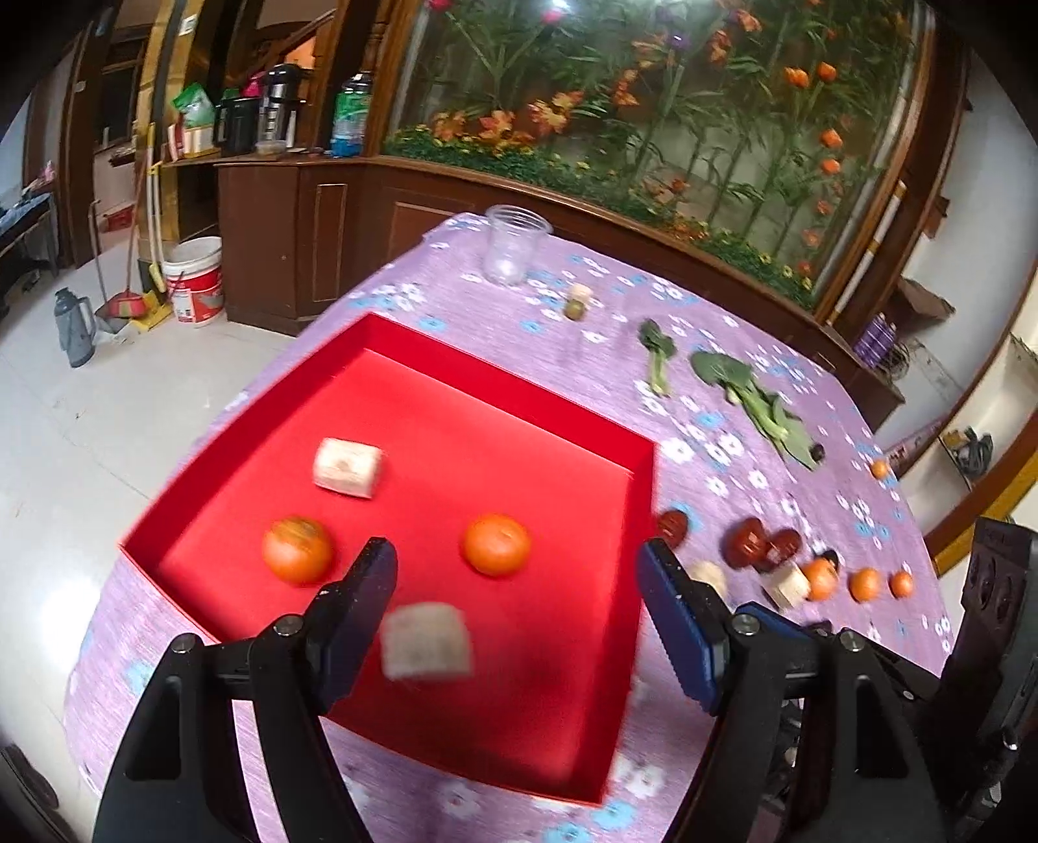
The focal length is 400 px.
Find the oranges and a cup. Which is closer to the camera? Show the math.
Oranges: pixel (497, 544), depth: about 19.1 cm
Cup: pixel (516, 243), depth: about 42.3 cm
Depths: 19.1 < 42.3
Closer: oranges
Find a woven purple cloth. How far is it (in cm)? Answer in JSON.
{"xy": [708, 445], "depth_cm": 35.2}
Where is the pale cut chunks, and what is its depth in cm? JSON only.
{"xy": [347, 467], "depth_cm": 19.0}
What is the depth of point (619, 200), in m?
1.16
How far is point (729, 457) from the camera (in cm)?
34.8
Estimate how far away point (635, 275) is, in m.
0.64
